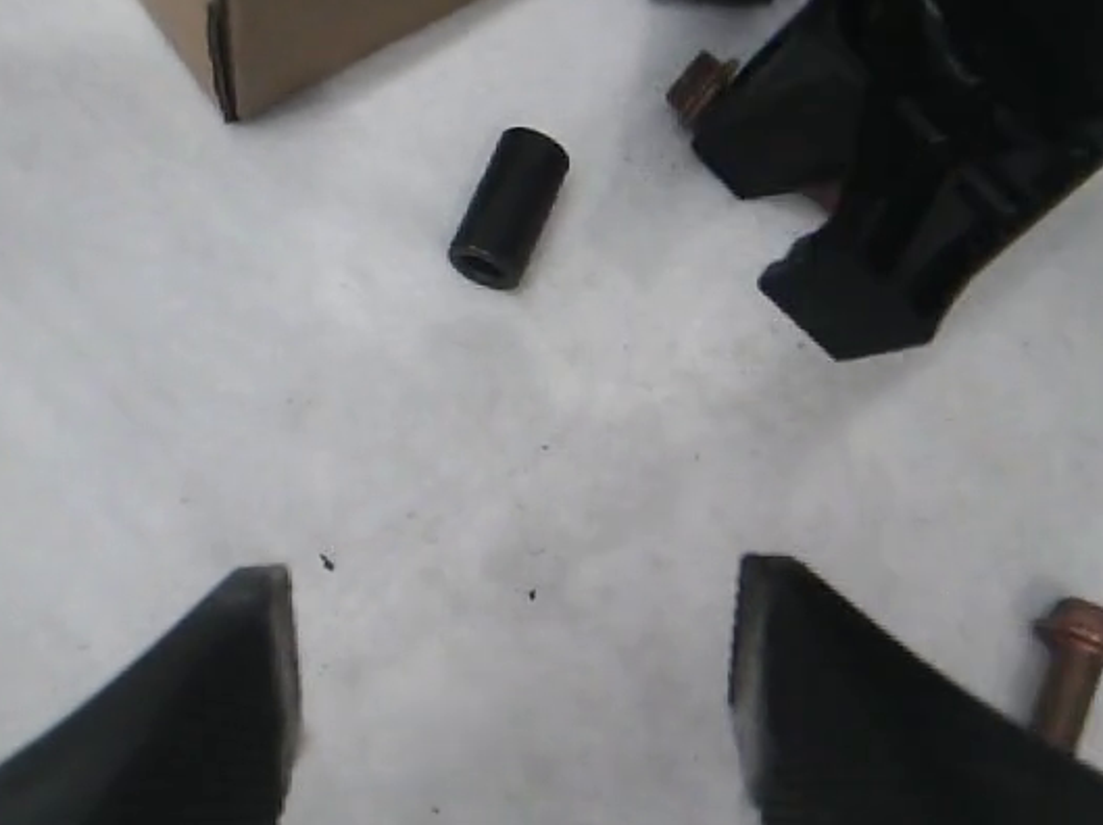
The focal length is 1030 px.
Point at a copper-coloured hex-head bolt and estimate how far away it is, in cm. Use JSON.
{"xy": [707, 78], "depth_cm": 23.3}
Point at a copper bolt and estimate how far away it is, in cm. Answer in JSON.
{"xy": [1083, 634], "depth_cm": 21.2}
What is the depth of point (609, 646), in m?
0.21
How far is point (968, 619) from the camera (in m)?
0.22
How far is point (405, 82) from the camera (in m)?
0.23
